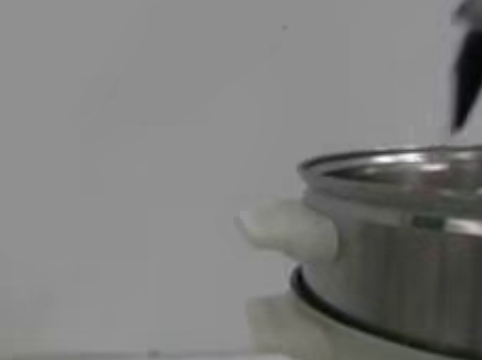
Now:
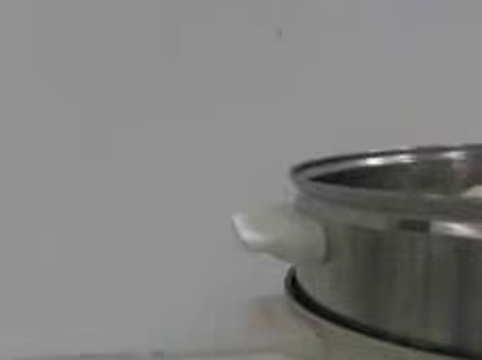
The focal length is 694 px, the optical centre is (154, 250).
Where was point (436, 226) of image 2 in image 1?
[451, 224]
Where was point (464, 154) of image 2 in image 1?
[474, 155]
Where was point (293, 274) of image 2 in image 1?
[300, 273]
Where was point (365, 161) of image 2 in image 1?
[375, 158]
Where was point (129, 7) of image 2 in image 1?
out of view
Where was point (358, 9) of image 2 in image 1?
[364, 6]
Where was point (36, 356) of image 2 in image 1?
[29, 355]
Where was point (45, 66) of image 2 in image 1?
[43, 57]
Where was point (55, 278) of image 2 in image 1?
[50, 275]
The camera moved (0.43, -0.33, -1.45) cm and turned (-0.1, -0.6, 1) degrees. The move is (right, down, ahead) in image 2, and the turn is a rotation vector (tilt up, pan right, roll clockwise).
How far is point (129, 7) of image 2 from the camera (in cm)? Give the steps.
Match in image 1: out of view, so can't triangulate
Depth ≈ 64.2 cm
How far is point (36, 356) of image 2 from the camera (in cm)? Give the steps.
Match in image 1: (29, 355)
Lens distortion: small
Corrected for the turn = (29, 355) rotated by (0.1, 0.6, -1) degrees = (38, 356)
Disparity in x = 38 - 36 = 2 px, too small to triangulate
Depth ≈ 71.3 cm
